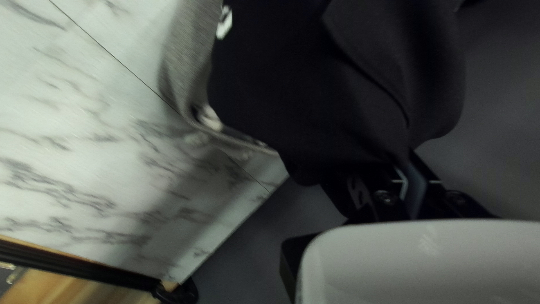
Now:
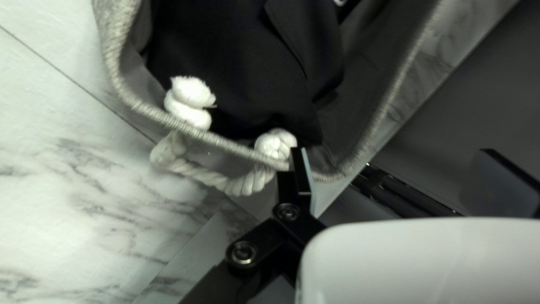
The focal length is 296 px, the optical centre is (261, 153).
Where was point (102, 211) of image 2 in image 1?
[155, 164]
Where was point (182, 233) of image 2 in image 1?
[200, 180]
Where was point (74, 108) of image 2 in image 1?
[147, 102]
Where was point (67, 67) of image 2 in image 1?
[146, 79]
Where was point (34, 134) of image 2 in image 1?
[125, 117]
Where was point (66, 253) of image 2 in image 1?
[133, 188]
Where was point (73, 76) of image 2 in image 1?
[149, 84]
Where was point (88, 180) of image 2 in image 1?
[150, 145]
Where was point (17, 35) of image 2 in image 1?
[124, 63]
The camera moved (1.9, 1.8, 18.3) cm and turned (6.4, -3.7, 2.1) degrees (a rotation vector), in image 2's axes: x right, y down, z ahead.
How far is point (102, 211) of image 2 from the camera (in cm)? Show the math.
In image 1: (155, 164)
Lens distortion: small
Without the rotation = (155, 164) rotated by (-6.4, 3.7, -2.1) degrees = (176, 200)
Parallax in x = 176 - 102 = 74 px
Pixels from centre = 176 - 261 = -85 px
Depth = (focal length · move right - pixels from centre · move ahead) / parallax = (296 · 1.9 - (-85) · 18.3) / 74 = (562.4 - (-1555.5)) / 74 = 2117.9 / 74 = 28.6 cm
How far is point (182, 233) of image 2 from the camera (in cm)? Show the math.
In image 1: (200, 180)
Lens distortion: small
Without the rotation = (200, 180) rotated by (-6.4, 3.7, -2.1) degrees = (220, 215)
Parallax in x = 220 - 182 = 38 px
Pixels from centre = 220 - 261 = -41 px
Depth = (focal length · move right - pixels from centre · move ahead) / parallax = (296 · 1.9 - (-41) · 18.3) / 38 = (562.4 - (-750.3)) / 38 = 1312.7 / 38 = 34.5 cm
